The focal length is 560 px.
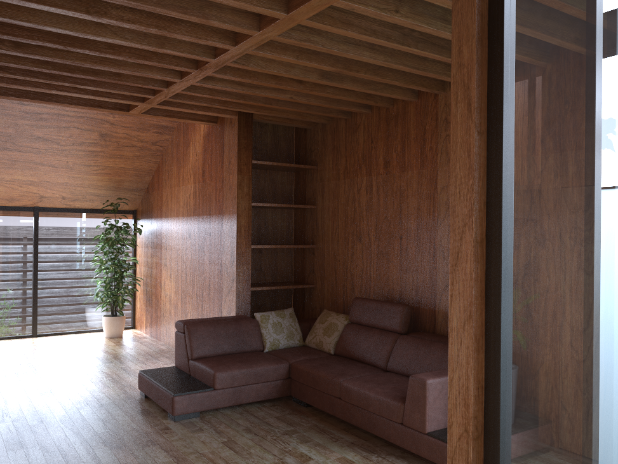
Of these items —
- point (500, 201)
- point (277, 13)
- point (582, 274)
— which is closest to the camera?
point (582, 274)

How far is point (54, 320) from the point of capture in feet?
22.8

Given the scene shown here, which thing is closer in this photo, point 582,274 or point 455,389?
point 582,274

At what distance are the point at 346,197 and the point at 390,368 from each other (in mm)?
1686

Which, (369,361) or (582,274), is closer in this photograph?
(582,274)

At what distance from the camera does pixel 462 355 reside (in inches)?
68.5

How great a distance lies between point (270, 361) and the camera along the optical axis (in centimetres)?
421

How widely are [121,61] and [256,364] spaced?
2269 millimetres

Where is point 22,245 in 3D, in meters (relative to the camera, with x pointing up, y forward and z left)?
(-0.15, 6.75, 3.39)

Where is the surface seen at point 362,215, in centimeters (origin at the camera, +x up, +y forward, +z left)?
(14, 481, -46)

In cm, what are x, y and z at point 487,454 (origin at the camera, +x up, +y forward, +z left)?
(-69, 172, -55)

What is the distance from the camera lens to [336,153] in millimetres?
5147

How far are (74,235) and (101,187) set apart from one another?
0.75m

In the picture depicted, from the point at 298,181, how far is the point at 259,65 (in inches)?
88.2

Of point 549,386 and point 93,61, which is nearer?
point 549,386

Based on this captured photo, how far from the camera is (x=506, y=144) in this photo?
5.58 ft

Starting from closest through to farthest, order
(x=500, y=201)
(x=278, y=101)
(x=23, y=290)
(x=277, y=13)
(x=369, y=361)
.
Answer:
(x=500, y=201) < (x=277, y=13) < (x=369, y=361) < (x=278, y=101) < (x=23, y=290)

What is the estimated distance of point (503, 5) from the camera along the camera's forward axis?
1694 millimetres

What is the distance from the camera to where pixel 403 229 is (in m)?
4.38

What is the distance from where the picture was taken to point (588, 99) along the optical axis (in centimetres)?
149

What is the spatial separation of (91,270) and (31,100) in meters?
3.13

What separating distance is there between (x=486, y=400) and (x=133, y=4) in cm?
222

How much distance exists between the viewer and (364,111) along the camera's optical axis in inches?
185
